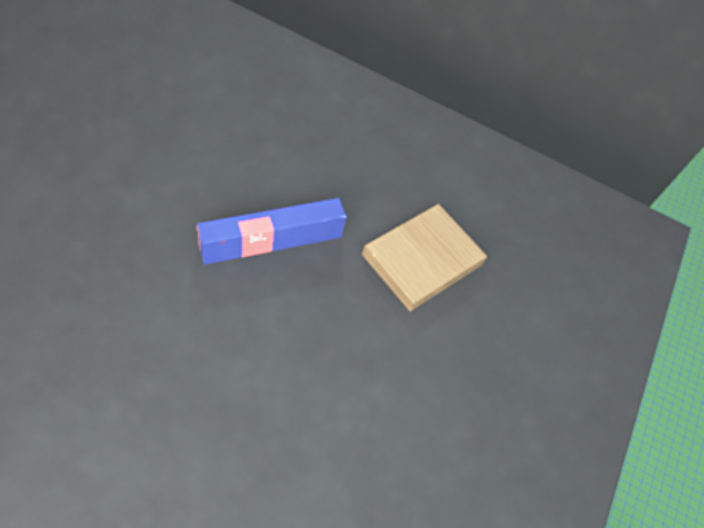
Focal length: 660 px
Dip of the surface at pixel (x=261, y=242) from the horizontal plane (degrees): 90
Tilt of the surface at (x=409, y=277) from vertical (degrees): 90
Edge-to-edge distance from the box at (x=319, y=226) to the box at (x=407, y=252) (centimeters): 2.9
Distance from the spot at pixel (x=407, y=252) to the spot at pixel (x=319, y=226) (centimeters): 9.2
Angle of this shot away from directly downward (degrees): 33
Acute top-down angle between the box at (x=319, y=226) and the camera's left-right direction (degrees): 19
